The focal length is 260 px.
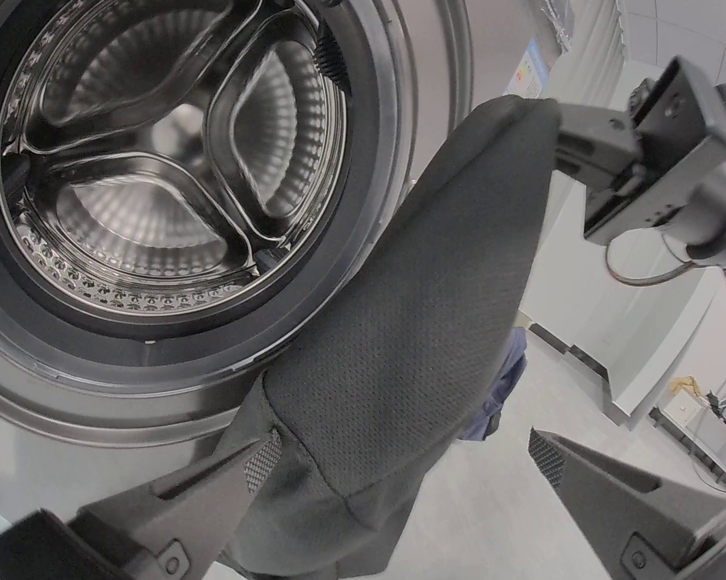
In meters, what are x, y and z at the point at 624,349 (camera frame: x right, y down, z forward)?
(2.139, 0.481, 1.492)

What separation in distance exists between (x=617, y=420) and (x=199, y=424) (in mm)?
1895

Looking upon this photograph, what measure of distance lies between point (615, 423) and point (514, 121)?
187.8 centimetres

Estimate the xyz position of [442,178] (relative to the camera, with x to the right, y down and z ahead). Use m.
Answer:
(0.030, -0.044, 0.094)

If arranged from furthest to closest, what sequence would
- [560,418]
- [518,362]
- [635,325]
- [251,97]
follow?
[635,325], [560,418], [518,362], [251,97]

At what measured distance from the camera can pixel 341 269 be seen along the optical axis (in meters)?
0.22

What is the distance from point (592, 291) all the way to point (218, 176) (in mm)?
2364

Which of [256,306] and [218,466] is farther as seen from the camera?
[256,306]

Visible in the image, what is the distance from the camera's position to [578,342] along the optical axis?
180.5cm

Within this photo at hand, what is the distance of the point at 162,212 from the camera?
14.01 inches

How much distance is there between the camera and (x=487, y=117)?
0.294 feet

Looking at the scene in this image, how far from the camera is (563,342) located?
70.29 inches

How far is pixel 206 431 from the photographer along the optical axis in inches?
8.64

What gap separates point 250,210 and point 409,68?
35.9cm

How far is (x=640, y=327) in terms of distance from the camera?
1.39 metres

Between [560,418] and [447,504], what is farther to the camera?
[560,418]

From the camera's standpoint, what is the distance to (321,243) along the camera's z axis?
24.3 centimetres

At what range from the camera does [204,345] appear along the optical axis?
206 millimetres

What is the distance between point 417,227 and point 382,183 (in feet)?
0.39

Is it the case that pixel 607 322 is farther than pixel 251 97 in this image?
Yes

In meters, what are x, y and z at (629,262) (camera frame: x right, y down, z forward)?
(1.958, -0.236, 1.352)

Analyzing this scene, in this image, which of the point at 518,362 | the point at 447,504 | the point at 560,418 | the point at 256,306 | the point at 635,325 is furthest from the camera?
the point at 635,325

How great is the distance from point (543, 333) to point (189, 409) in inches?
95.39
